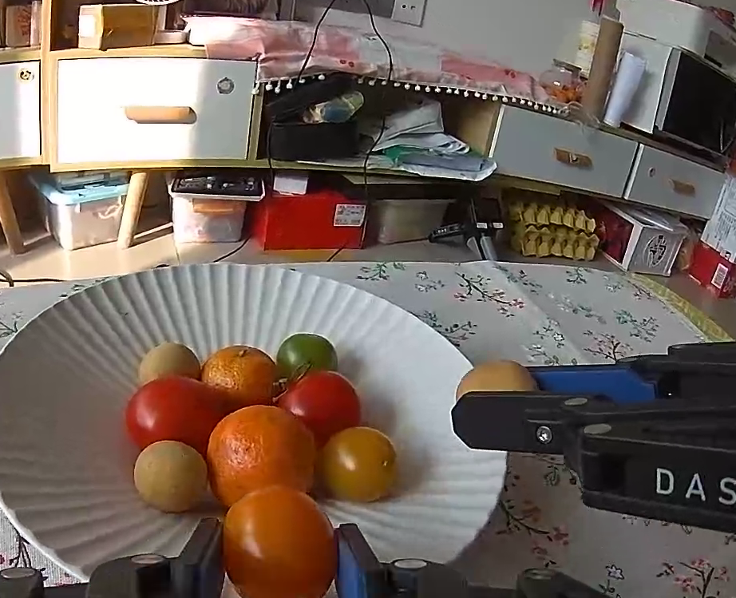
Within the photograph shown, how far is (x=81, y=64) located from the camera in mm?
888

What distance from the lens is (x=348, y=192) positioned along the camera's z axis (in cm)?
123.3

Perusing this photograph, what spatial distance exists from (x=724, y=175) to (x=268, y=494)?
1.961 metres

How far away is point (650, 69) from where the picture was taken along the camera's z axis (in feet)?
4.504

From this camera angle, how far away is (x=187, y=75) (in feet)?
3.213

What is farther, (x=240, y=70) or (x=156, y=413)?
(x=240, y=70)

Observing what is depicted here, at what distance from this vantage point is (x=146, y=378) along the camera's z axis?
236 mm

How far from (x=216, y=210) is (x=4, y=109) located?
465 mm

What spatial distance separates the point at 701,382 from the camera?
0.172 m

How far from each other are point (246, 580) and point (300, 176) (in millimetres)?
1112

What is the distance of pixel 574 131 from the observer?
1347 millimetres

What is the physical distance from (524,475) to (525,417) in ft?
0.398

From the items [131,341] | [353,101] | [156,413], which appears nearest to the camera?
[156,413]

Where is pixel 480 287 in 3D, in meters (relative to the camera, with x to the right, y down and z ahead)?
(0.084, -0.010, 0.444)

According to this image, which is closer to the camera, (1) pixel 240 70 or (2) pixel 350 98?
(1) pixel 240 70

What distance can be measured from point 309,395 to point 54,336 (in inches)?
4.58

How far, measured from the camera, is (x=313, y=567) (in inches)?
5.10

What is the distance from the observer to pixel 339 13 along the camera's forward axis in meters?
1.247

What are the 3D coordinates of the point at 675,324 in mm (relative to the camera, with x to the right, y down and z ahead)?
(274, 12, 479)

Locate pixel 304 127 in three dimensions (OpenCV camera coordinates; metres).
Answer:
(-0.112, -0.331, 1.106)

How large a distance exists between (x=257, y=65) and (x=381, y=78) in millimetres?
250

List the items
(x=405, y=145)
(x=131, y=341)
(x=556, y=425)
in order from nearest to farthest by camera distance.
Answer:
(x=556, y=425), (x=131, y=341), (x=405, y=145)

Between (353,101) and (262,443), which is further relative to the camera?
(353,101)
